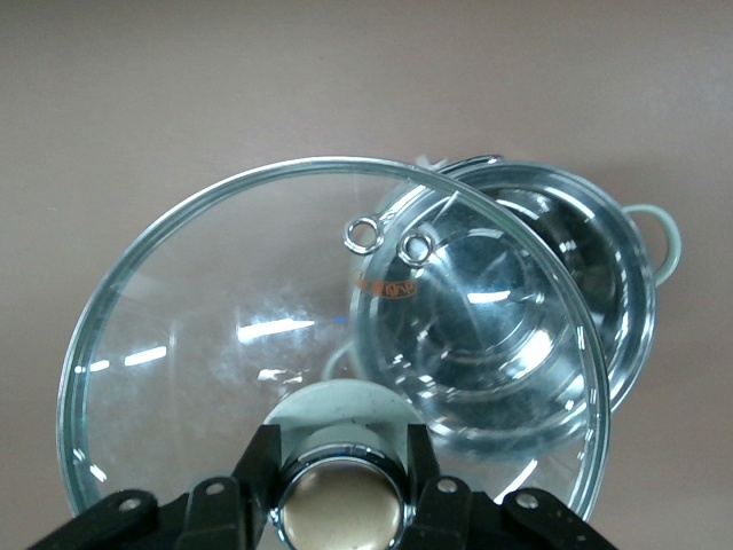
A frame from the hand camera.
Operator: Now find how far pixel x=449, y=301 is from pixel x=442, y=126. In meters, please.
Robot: Straight line: 0.281 meters.
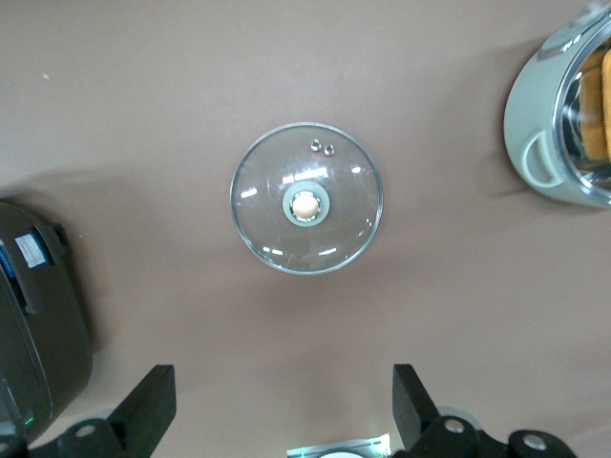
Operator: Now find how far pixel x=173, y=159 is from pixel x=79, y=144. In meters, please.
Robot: Straight line: 0.148 meters.
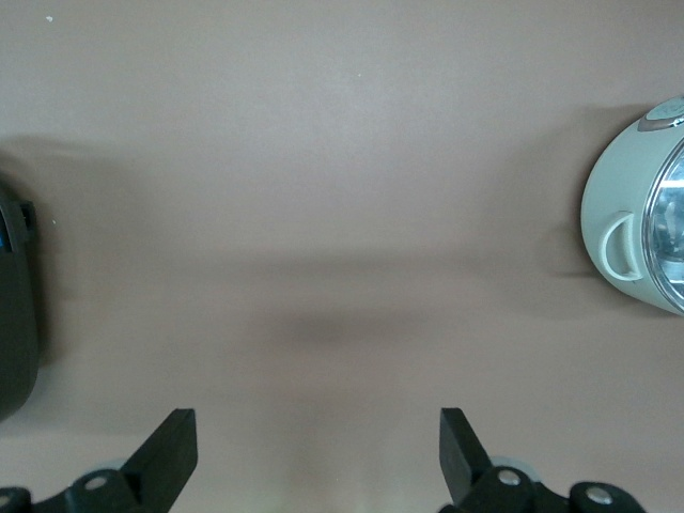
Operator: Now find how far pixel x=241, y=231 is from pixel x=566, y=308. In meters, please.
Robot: Straight line: 0.452 meters.
